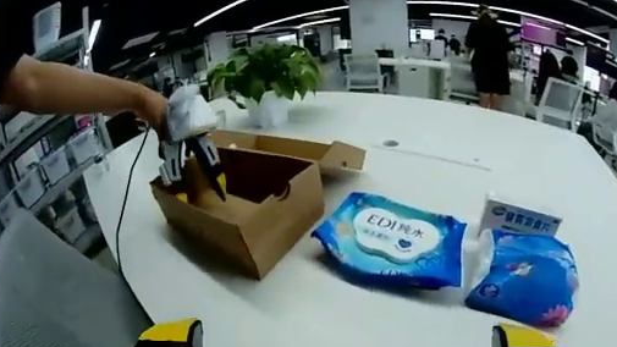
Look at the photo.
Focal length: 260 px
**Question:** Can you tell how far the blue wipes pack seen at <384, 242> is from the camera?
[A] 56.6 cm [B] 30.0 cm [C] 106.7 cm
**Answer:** B

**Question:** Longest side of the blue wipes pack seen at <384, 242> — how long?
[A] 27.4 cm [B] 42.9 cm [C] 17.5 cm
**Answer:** C

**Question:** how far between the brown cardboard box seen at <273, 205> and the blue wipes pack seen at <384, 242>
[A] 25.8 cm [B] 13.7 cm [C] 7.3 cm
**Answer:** B

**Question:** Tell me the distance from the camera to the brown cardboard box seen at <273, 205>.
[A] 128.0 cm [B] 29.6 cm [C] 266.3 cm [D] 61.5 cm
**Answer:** B

